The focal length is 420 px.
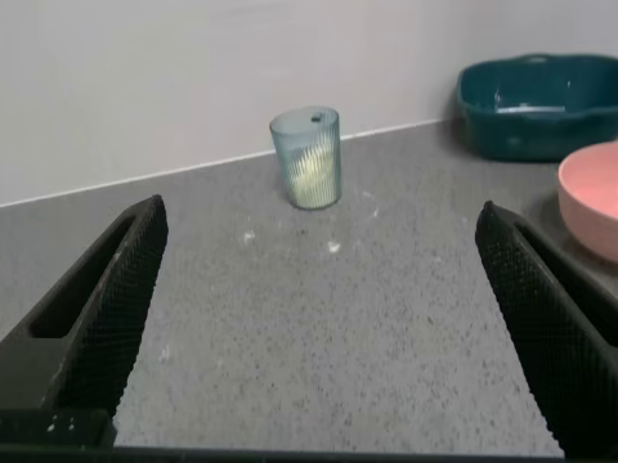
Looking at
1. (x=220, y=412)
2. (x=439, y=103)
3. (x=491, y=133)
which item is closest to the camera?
(x=220, y=412)

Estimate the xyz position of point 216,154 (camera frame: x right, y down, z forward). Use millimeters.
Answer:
(-155, -128, 689)

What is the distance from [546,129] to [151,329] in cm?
49.2

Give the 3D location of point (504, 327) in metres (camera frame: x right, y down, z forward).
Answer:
(0.163, 0.080, 0.358)

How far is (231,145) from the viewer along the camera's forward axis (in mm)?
684

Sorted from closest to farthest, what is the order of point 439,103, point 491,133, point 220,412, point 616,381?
point 616,381
point 220,412
point 491,133
point 439,103

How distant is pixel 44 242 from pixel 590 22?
86.8cm

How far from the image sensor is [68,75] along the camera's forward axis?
1.936ft

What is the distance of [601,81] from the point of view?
58.8 centimetres

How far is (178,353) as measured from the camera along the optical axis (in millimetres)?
379

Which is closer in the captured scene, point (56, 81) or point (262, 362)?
point (262, 362)

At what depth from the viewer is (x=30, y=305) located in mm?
462

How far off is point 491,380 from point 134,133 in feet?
1.96

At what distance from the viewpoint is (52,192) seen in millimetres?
688

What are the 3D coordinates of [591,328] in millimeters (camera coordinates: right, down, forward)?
(52, 18, 80)

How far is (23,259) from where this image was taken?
543 mm

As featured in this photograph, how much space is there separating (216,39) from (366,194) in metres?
0.31

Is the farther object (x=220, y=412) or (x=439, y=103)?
(x=439, y=103)

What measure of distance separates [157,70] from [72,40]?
0.396 feet

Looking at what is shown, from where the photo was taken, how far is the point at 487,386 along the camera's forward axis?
0.32 metres

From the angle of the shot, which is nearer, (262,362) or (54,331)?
(54,331)

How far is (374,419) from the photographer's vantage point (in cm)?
30.7

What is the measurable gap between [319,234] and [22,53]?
1.643 feet
